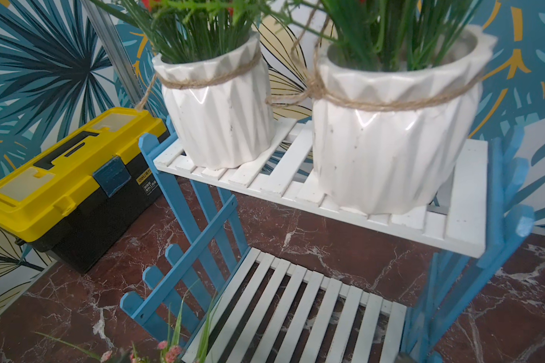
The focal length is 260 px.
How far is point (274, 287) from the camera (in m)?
0.437
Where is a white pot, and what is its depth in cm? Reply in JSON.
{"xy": [385, 158], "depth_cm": 13.7}
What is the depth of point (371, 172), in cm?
14.6
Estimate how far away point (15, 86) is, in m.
0.516
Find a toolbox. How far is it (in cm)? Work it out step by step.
Position in the image: (69, 202)
Edges: (24, 242), (148, 112)
Size in pixels = √((148 - 24)² + (242 - 112)²) = 180 px
Real size ≈ 33.8 cm
Distance = focal length · real size / size in pixels = 260 · 33.8 / 180 = 48.8 cm
